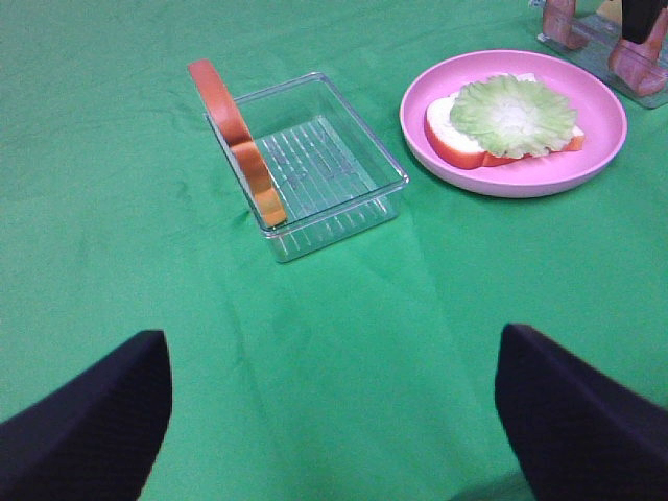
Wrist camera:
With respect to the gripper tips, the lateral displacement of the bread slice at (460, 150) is 0.126 meters to the right.
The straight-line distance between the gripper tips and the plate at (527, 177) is 0.413 meters.
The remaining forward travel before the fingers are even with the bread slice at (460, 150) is 0.376 meters.
